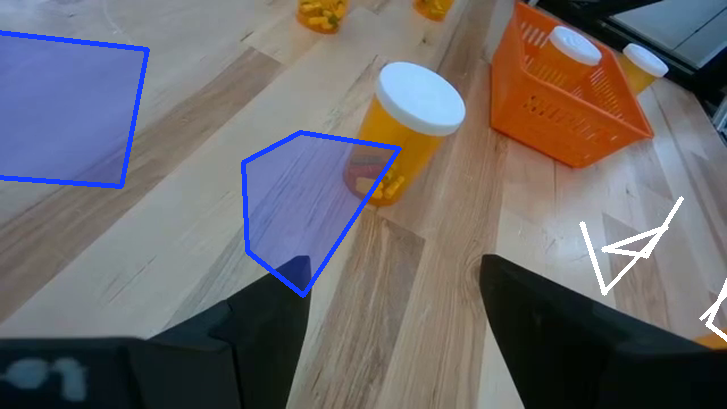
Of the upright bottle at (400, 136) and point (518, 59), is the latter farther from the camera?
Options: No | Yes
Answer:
Yes
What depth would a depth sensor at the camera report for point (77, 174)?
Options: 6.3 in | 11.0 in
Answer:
6.3 in
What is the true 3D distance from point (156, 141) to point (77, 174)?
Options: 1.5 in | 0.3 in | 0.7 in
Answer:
1.5 in
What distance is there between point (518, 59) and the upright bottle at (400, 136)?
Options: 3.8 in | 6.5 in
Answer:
6.5 in
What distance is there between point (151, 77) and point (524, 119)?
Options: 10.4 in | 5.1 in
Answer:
10.4 in
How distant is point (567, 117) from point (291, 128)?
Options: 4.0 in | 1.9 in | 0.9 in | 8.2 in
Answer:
8.2 in
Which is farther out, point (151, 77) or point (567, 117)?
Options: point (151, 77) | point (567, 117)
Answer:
point (567, 117)
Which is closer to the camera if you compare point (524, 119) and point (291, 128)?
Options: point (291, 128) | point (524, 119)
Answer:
point (291, 128)
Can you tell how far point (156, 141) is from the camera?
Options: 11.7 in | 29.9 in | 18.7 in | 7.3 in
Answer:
7.3 in
